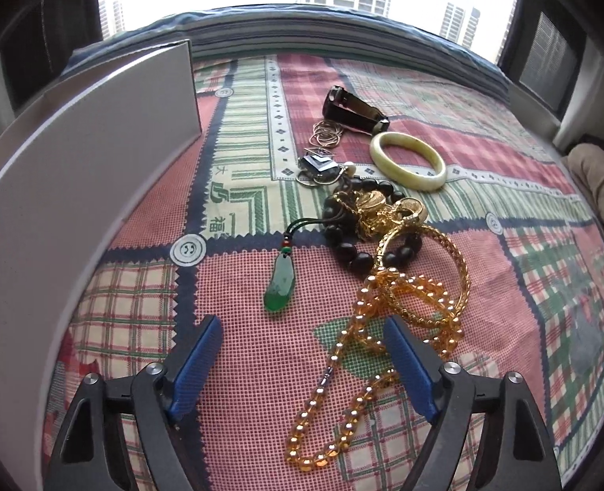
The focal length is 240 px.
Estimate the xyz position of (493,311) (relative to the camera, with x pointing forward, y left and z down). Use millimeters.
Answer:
(122, -129, 43)

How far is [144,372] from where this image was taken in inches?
2.44

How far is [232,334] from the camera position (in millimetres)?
110

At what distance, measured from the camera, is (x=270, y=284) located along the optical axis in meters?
0.122

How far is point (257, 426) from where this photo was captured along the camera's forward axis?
0.284 feet

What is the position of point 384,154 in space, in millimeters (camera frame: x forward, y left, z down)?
(181, -67, -75)

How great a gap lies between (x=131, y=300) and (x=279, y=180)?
124 mm

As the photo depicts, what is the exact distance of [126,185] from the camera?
131 millimetres

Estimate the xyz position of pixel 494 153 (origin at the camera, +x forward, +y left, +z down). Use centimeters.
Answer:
(24.2, -26.6, -13.1)

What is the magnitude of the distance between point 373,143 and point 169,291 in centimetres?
19.2

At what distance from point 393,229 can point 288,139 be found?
124mm

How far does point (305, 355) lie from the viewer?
10.7 cm

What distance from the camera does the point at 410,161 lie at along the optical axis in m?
0.199

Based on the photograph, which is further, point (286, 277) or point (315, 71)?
point (315, 71)

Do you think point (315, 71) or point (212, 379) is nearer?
point (212, 379)

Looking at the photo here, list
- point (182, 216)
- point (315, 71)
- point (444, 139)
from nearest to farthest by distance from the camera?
point (182, 216) < point (444, 139) < point (315, 71)

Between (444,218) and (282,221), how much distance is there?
0.395ft

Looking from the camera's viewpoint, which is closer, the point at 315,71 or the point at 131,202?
the point at 131,202

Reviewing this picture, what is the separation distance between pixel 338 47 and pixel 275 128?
325 mm

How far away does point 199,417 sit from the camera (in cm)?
8.4

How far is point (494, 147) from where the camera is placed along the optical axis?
0.832ft

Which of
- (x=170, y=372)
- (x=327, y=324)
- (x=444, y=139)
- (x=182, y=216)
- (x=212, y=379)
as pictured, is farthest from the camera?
(x=444, y=139)

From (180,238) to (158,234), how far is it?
1.8 cm
